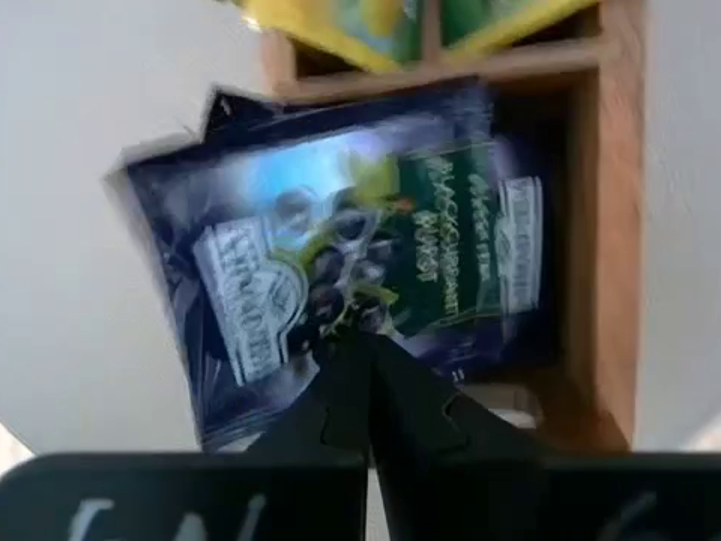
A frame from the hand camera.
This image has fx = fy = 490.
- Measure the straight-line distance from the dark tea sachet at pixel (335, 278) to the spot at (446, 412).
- 1.5 inches
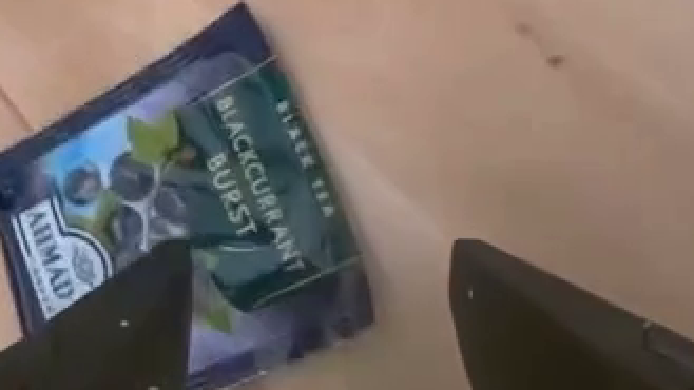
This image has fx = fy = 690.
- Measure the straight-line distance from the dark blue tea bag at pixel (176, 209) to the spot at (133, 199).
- 0.4 inches
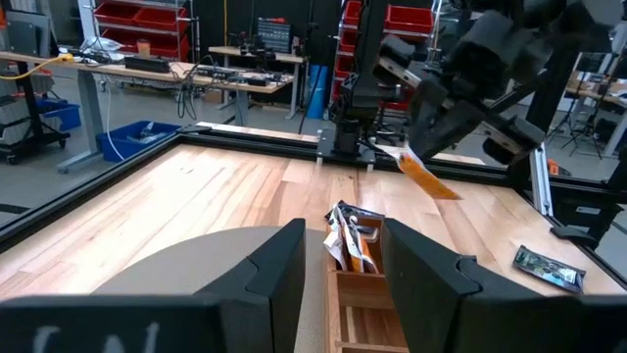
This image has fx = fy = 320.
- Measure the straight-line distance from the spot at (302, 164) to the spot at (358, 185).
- 5.2 inches
